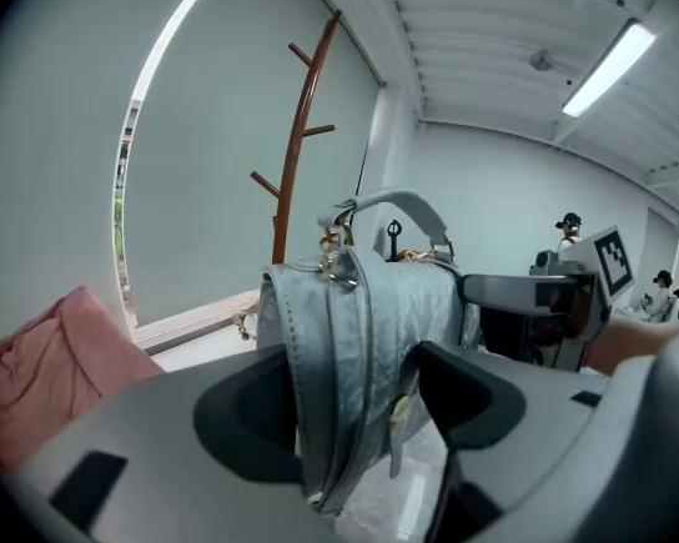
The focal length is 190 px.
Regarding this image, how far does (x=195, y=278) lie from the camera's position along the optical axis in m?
0.745

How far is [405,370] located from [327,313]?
0.056 metres

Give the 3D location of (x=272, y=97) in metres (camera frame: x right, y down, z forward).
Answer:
(-0.365, -0.861, 0.711)

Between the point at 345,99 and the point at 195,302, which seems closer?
the point at 195,302

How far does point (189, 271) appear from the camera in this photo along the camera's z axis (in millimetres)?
710

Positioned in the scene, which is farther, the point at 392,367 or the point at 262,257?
the point at 262,257

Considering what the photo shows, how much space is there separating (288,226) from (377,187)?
105.3cm

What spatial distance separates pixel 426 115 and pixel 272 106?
2509 mm

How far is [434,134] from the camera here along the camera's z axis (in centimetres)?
210.7

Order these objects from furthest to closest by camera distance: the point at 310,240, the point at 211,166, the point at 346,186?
1. the point at 346,186
2. the point at 310,240
3. the point at 211,166

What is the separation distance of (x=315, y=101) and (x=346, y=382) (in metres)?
1.416

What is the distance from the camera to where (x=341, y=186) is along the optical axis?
152.8 cm

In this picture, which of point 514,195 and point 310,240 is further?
point 514,195

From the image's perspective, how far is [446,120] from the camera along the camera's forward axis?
1.936 m

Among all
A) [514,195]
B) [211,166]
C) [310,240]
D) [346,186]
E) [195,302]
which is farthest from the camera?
[514,195]

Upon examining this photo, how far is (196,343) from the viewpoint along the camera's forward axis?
2.820ft

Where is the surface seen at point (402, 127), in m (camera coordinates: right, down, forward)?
(0.701, -1.661, 1.740)

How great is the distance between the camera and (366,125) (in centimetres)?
151.4

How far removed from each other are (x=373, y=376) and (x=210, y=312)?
1274 mm

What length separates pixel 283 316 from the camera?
83mm

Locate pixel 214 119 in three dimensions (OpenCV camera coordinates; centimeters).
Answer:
(-53.0, -59.7, 55.8)

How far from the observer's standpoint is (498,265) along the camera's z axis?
2039 millimetres

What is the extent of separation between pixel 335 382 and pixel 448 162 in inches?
117.26
